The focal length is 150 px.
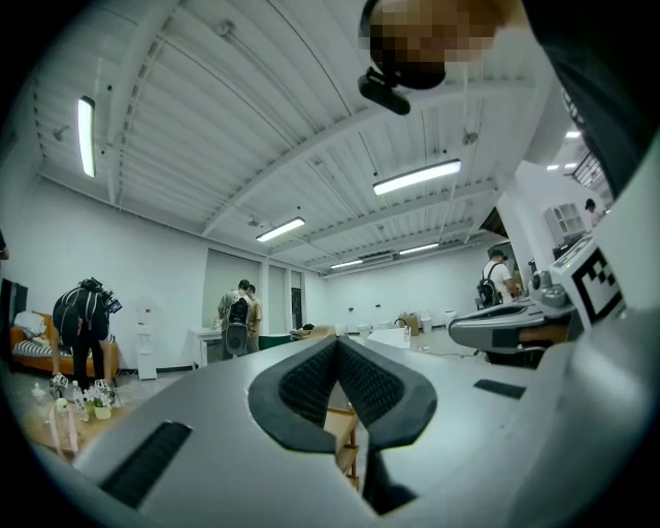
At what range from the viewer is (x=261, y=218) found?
8.216ft

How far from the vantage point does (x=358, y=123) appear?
1.127 meters

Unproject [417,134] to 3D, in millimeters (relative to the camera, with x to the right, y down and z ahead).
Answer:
(939, -1447, 1357)

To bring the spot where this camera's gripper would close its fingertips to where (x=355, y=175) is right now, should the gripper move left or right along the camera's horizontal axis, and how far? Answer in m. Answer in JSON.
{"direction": "right", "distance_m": 0.282}

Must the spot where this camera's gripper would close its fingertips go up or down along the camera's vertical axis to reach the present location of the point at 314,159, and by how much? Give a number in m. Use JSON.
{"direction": "up", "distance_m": 1.288}

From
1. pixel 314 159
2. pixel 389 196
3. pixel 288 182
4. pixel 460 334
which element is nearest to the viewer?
pixel 460 334

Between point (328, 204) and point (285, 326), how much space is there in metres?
3.702

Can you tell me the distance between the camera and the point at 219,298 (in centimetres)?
288.3

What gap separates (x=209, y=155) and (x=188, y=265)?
2.174 meters

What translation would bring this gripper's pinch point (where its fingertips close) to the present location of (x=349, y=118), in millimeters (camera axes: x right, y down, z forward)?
(134, -1438, 1075)

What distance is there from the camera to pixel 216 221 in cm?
226.7

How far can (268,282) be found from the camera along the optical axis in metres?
4.246

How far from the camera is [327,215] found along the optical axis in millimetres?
2866

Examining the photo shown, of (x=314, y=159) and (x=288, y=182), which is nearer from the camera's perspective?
(x=314, y=159)

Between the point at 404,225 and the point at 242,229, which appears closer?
the point at 242,229

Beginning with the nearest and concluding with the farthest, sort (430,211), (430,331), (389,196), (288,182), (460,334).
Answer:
(460,334)
(288,182)
(389,196)
(430,211)
(430,331)

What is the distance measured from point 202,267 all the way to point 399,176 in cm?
377.5

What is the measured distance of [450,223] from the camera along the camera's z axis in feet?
11.204

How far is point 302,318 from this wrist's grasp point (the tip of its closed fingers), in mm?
5335

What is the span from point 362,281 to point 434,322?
9.298 feet

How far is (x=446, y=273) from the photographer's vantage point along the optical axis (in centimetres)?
447.0

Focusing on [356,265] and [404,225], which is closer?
[404,225]

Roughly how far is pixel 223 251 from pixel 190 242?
0.771m

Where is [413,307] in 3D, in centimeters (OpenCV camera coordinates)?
(259.8, 152.1, 473.8)

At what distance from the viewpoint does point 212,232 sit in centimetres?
279.1

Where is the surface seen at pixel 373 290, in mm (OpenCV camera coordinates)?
(1394, 1003, 5363)

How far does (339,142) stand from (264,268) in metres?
3.597
